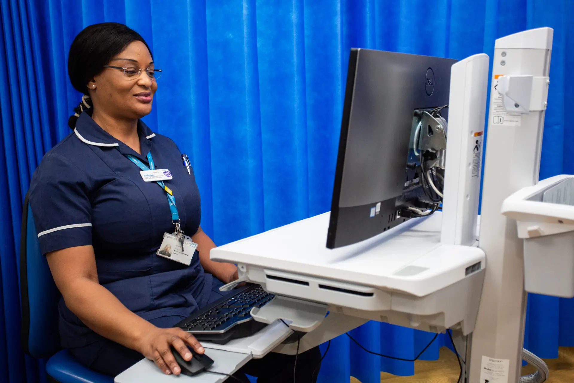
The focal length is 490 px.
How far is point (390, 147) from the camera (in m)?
0.907
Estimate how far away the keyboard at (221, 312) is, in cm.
102.1
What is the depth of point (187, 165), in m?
1.604
